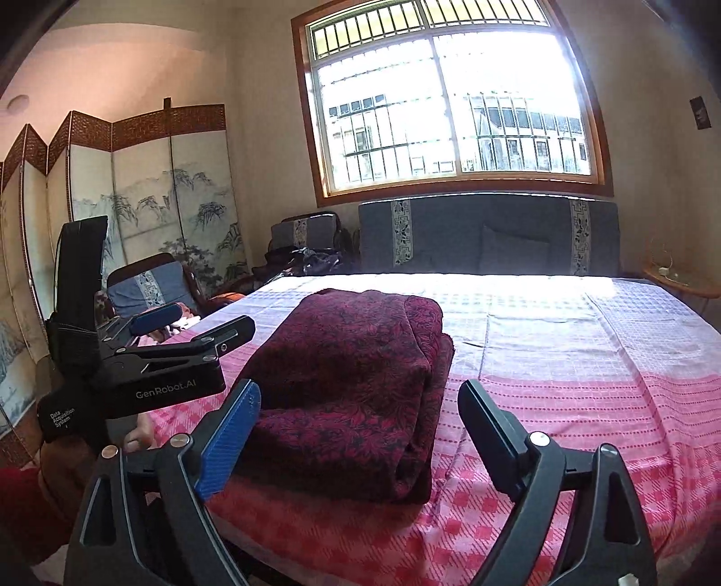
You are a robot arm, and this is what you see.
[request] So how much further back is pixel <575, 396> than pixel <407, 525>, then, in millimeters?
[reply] ~88mm
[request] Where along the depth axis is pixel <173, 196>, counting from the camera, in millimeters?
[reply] ~1573mm
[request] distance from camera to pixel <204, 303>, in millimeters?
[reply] ~1458mm
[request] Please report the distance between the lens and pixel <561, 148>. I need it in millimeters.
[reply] ~1190mm
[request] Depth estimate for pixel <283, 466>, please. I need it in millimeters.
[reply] ~177mm
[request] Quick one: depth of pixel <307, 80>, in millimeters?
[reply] ~1527mm
